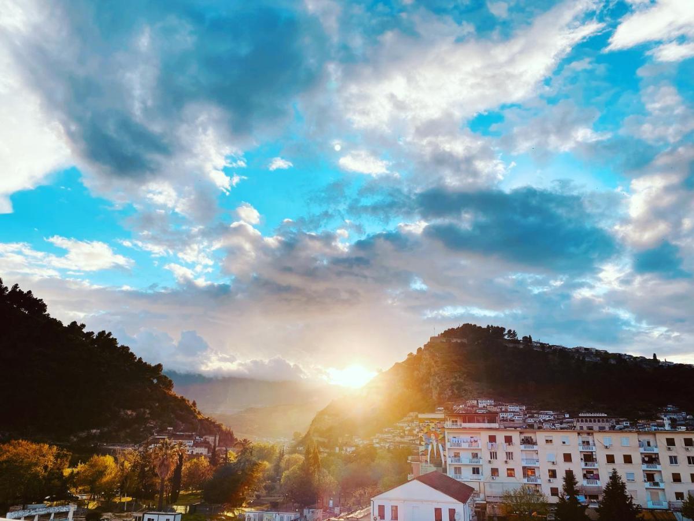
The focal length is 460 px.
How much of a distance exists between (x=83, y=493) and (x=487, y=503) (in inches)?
2311

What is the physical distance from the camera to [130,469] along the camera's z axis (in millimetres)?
72875

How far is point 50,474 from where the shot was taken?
59.7m

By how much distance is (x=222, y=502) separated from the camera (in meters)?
70.1

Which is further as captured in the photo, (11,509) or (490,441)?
(490,441)

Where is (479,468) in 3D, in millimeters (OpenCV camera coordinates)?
(18966, 29756, 66062)

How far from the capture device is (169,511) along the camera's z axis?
60344 millimetres

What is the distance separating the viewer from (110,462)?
70.0 m

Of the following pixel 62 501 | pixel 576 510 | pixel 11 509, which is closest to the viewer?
pixel 576 510

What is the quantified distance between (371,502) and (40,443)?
56.8m

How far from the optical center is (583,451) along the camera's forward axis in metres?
63.4

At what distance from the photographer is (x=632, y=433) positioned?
205 feet

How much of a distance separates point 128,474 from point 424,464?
47194mm

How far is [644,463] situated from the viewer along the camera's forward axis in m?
61.2

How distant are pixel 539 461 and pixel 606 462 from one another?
28.2 feet

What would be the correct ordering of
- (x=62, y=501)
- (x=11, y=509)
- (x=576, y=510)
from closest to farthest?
(x=576, y=510) → (x=11, y=509) → (x=62, y=501)

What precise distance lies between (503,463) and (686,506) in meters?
21.3

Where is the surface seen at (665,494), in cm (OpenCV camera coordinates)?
(4155, 3040, 5997)

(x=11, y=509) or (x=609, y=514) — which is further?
(x=11, y=509)

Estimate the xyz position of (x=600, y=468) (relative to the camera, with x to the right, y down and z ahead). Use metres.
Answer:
(34.27, 28.16, 62.34)

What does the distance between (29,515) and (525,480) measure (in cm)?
6143

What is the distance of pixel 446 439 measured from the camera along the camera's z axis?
7000cm
